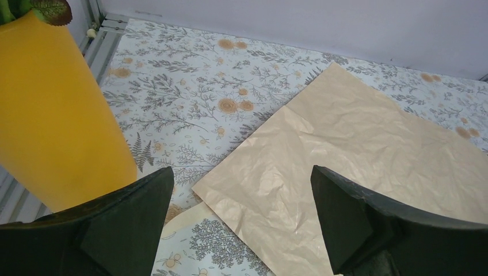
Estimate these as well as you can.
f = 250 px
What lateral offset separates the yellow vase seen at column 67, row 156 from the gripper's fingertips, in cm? left 15.8
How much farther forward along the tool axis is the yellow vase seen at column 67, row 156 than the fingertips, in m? 0.049
